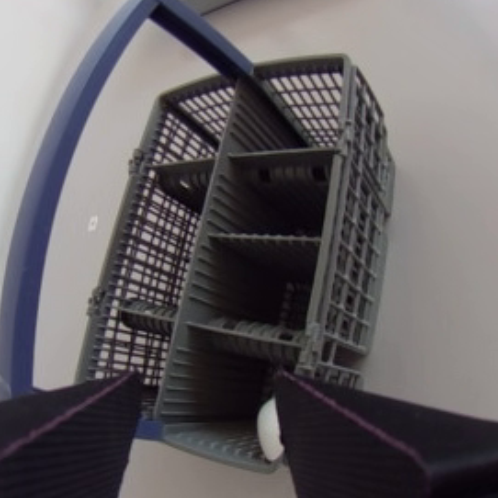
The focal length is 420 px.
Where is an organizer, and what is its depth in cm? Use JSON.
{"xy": [234, 300], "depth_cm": 24.8}
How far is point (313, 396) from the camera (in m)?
0.082
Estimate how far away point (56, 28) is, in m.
0.742
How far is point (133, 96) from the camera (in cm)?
53.2
